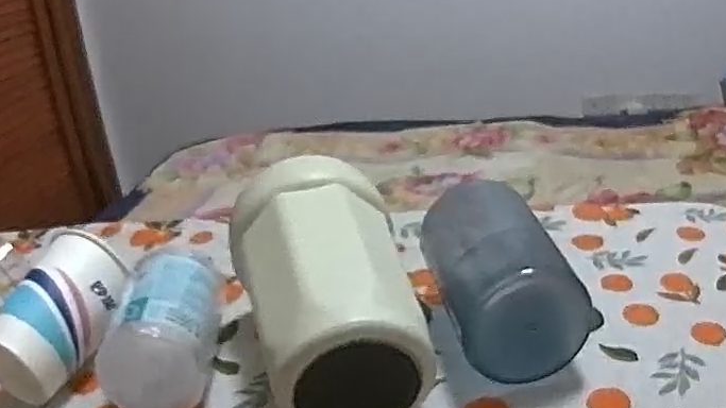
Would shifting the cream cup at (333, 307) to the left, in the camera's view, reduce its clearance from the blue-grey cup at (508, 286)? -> No.
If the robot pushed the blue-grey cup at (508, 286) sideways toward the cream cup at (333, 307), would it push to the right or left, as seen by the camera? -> Left.
